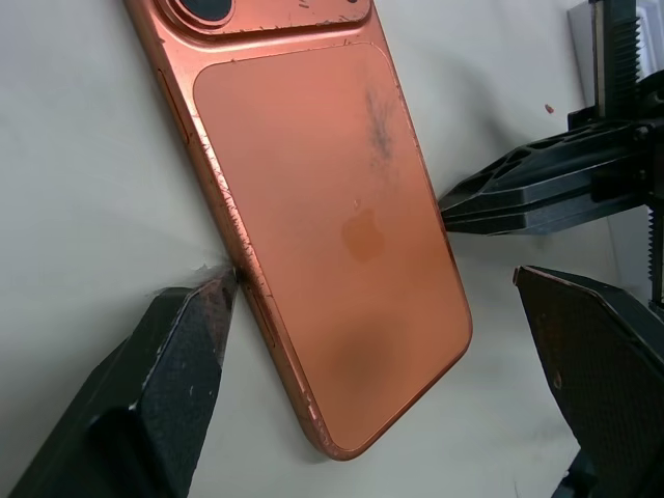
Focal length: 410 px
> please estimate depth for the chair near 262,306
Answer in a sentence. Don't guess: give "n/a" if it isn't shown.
n/a
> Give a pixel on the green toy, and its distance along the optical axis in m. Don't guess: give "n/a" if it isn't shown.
n/a
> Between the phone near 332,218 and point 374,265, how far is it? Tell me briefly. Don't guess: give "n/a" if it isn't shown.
About 0.019 m.
